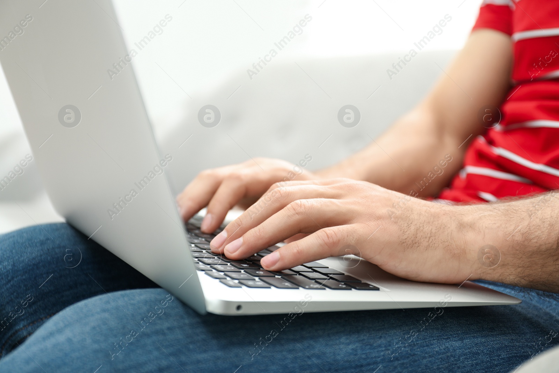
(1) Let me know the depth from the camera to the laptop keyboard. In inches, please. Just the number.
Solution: 15.1
